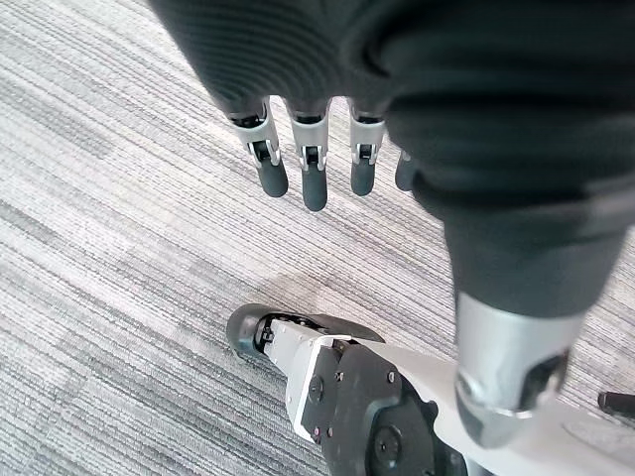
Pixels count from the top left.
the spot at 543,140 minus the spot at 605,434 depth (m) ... -0.04
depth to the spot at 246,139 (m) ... 0.14
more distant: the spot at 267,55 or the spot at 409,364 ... spot at 409,364
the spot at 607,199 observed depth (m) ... 0.04
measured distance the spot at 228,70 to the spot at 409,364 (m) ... 0.12
